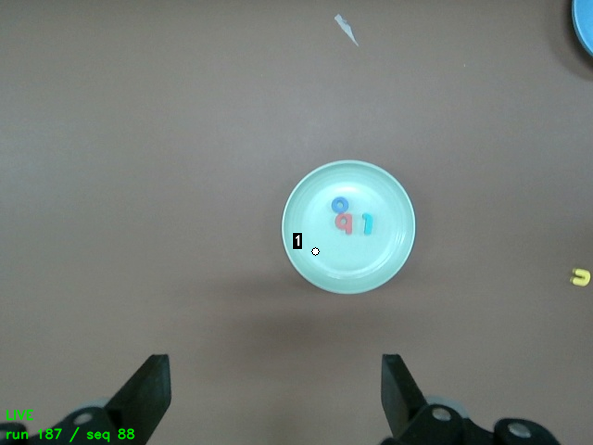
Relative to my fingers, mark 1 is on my right.
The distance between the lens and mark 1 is 21.7 inches.
